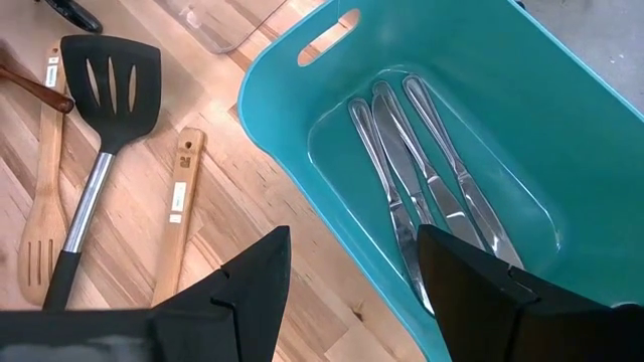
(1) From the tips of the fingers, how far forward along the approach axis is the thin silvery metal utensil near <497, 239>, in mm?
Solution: About 158 mm
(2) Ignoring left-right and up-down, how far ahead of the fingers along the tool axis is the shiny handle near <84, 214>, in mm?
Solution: About 204 mm
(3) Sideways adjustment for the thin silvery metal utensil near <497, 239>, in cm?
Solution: 14.2 cm right
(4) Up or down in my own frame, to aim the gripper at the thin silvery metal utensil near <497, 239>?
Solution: Down
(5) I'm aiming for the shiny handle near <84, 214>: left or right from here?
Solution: Left
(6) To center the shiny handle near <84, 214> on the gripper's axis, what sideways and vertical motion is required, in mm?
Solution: 265 mm left; 93 mm down
